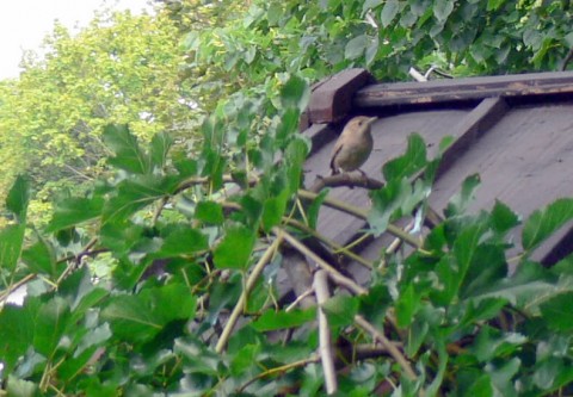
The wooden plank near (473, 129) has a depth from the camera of 3.6 m.
